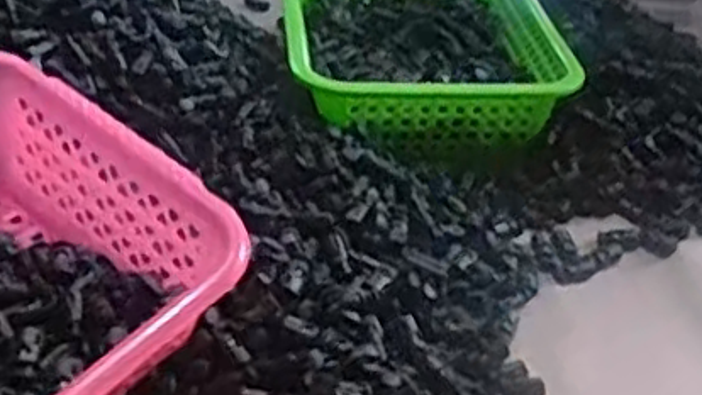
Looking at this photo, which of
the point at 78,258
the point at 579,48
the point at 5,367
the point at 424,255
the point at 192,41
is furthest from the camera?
the point at 579,48

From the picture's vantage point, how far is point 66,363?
476mm

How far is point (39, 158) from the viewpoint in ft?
1.851

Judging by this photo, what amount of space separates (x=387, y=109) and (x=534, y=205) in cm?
13.1

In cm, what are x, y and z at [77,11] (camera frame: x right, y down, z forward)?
(-19.2, -13.1, 70.9)

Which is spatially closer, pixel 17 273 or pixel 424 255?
pixel 17 273

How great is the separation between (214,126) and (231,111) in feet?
0.066

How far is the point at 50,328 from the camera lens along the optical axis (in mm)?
498

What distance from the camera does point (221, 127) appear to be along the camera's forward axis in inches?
27.27

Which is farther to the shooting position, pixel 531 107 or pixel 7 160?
pixel 531 107

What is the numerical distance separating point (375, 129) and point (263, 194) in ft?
0.454

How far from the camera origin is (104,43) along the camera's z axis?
2.307 feet

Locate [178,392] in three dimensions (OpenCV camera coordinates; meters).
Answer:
(-0.087, 0.099, 0.516)

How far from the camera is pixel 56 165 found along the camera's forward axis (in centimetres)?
55.7

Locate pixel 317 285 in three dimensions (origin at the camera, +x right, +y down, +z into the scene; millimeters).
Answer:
(-19, 50, 567)

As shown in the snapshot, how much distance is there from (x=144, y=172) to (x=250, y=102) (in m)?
0.215

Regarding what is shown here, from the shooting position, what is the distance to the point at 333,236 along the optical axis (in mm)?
609

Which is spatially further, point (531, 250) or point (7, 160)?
point (531, 250)

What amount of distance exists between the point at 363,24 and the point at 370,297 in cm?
40.3

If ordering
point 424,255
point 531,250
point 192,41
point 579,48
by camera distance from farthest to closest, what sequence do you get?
1. point 579,48
2. point 192,41
3. point 531,250
4. point 424,255

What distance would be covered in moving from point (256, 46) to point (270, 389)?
0.357 metres

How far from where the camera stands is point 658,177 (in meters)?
0.740

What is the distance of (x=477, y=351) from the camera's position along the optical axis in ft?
1.900
